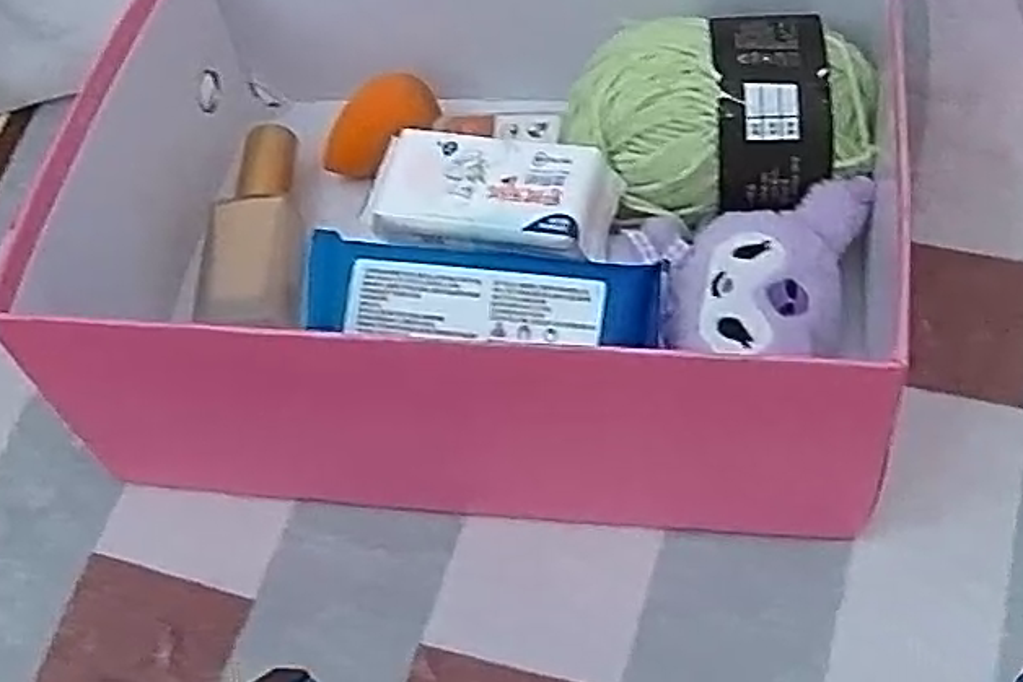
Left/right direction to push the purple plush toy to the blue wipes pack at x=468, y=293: left.
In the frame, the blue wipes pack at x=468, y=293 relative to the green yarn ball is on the left.
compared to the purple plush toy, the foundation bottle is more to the left in this shot.
